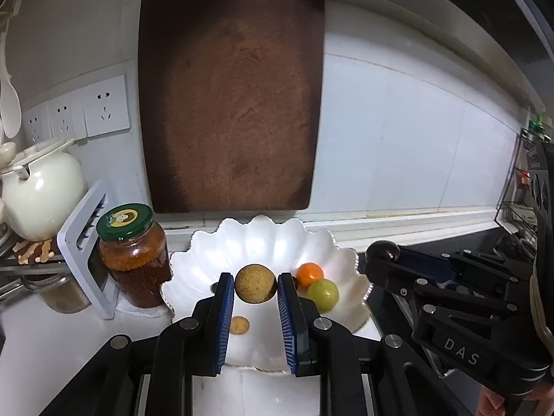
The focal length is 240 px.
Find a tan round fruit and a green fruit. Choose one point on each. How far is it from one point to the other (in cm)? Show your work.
Tan round fruit: pixel (254, 281), depth ~ 11.6 cm
Green fruit: pixel (322, 291), depth ~ 30.0 cm
Difference in the image plane ~ 11.4 cm
Depth difference = 30.0 - 11.6 = 18.4 cm
Distance = sqrt(difference in the image plane**2 + depth difference**2) = sqrt(11.4**2 + 18.4**2) = 21.6 cm
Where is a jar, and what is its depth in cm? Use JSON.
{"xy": [133, 252], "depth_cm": 26.6}
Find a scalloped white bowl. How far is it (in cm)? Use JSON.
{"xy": [280, 246], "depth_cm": 41.8}
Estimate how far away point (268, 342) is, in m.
0.28
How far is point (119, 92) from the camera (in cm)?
28.0
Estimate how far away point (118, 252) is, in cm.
25.8
